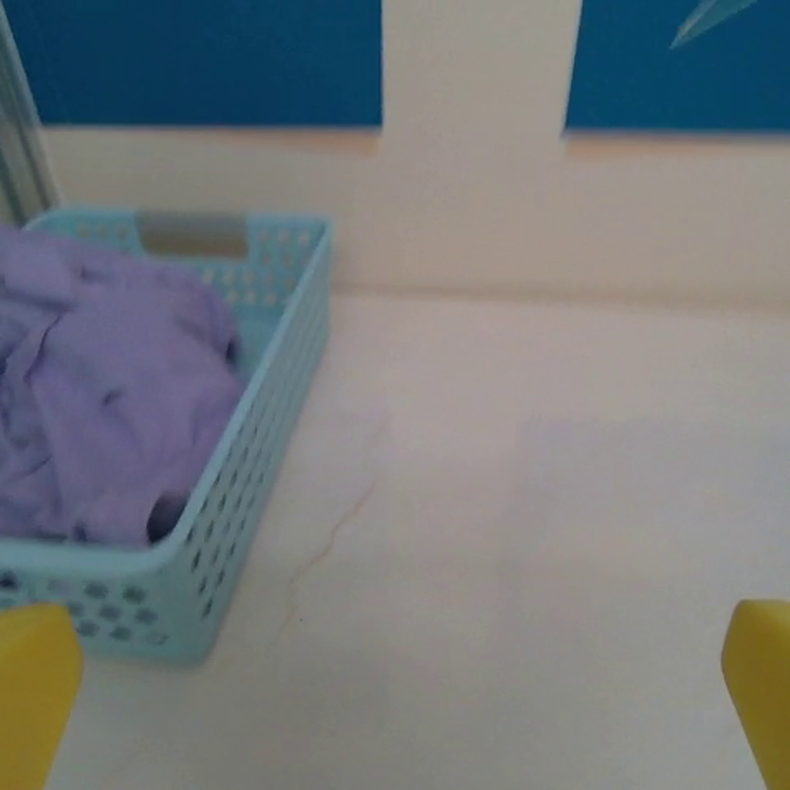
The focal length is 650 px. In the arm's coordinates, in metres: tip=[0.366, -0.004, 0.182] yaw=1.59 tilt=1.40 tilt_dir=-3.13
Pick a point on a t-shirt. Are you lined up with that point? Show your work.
T-shirt: pixel (60, 405)
Spot straight below the gripper: below the image
Gap right in the image ≈ -0.154 m
Gap up in the image ≈ 0.184 m
Image right, in the arm's axes = (cos(yaw), sin(yaw)) = (cos(1.59), sin(1.59)) = (-0.019, 1.000)
Image up, in the arm's axes = (-sin(yaw), cos(yaw)) = (-1.000, -0.019)
Move = gap right × image right + gap up × image up = -0.154 × (-0.019, 1.000) + 0.184 × (-1.000, -0.019) = (-0.181, -0.157) m
Target = tip + move = (0.366, -0.004) + (-0.181, -0.157) = (0.185, -0.161) m
Length of the move = √((-0.181)² + (-0.157)²) = 0.240 m
Lined up (within 0.02 m)? 0.240 ≥ 0.02, so no
